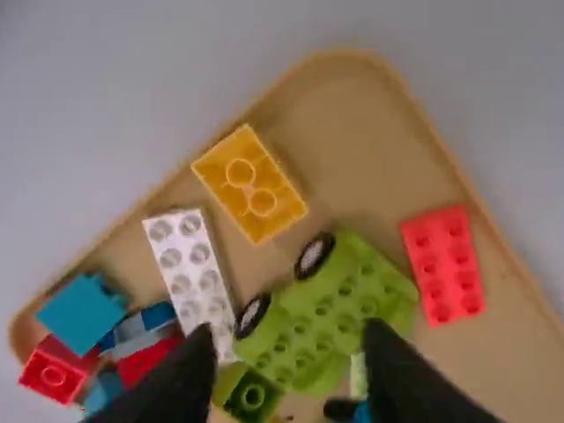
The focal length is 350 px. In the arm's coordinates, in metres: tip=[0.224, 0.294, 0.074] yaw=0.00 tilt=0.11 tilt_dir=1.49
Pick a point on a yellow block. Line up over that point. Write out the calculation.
Yellow block: pixel (250, 185)
Going straight down, the gripper lands at: (289, 233)
Offset right in the picture: about -0.018 m
Offset up in the picture: about 0.023 m
Picture right, in the arm's axes = (cos(yaw), sin(yaw)) = (cos(0.00), sin(0.00)) = (1.000, 0.000)
Picture up, in the arm's axes = (-sin(yaw), cos(yaw)) = (0.000, 1.000)
Move = offset right * picture right + offset up * picture up = -0.018 * (1.000, 0.000) + 0.023 * (0.000, 1.000) = (-0.018, 0.023) m
New position = tip + move = (0.224, 0.294) + (-0.018, 0.023) = (0.206, 0.317) m
Length of the move = sqrt((-0.018)^2 + 0.023^2) = 0.029 m
Lined up before moving (within 0.02 m)? 0.029 >= 0.02, so no
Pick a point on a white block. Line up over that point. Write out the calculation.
White block: pixel (190, 274)
Going straight down, the gripper lands at: (289, 233)
Offset right in the picture: about -0.056 m
Offset up in the picture: about -0.031 m
Picture right, in the arm's axes = (cos(yaw), sin(yaw)) = (cos(0.00), sin(0.00)) = (1.000, 0.000)
Picture up, in the arm's axes = (-sin(yaw), cos(yaw)) = (0.000, 1.000)
Move = offset right * picture right + offset up * picture up = -0.056 * (1.000, 0.000) + (-0.031) * (0.000, 1.000) = (-0.056, -0.031) m
New position = tip + move = (0.224, 0.294) + (-0.056, -0.031) = (0.168, 0.263) m
Length of the move = sqrt((-0.056)^2 + (-0.031)^2) = 0.064 m
Lined up before moving (within 0.02 m)? 0.064 >= 0.02, so no
